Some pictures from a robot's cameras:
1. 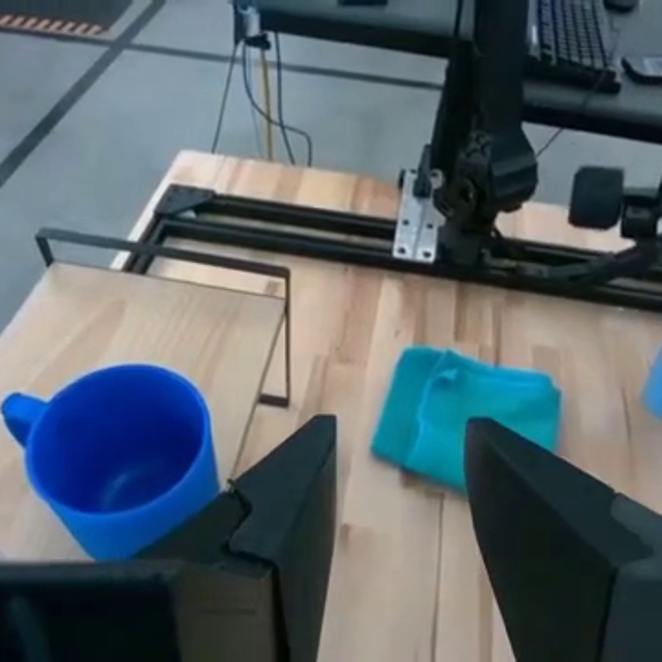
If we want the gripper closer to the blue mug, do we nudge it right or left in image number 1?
left
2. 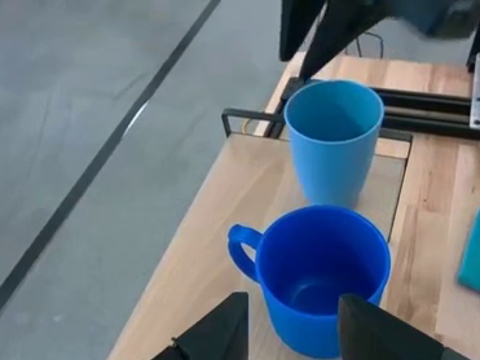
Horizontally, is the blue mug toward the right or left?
right
